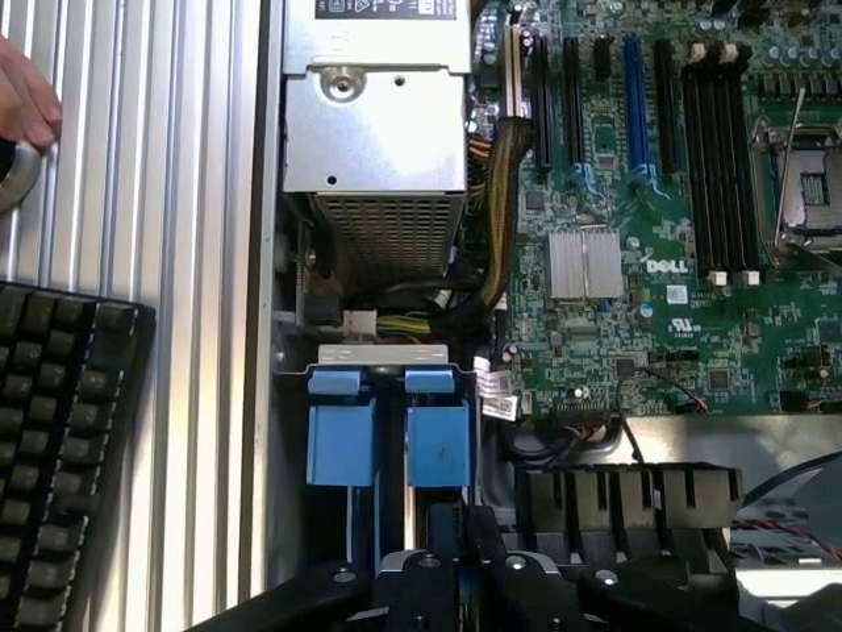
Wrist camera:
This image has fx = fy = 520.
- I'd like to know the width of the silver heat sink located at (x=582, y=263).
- around 0.044 m
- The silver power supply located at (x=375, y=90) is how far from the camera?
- around 0.179 m
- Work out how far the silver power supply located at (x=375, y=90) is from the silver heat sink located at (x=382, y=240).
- around 0.067 m
